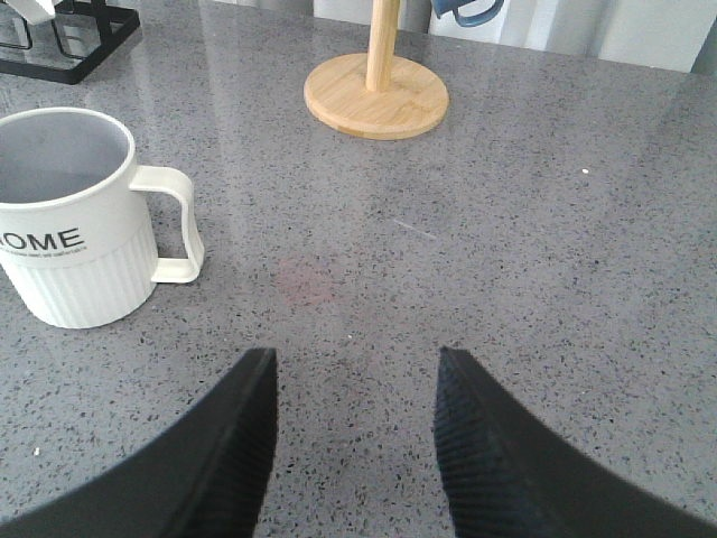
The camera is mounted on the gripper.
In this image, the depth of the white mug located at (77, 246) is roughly 267 millimetres.
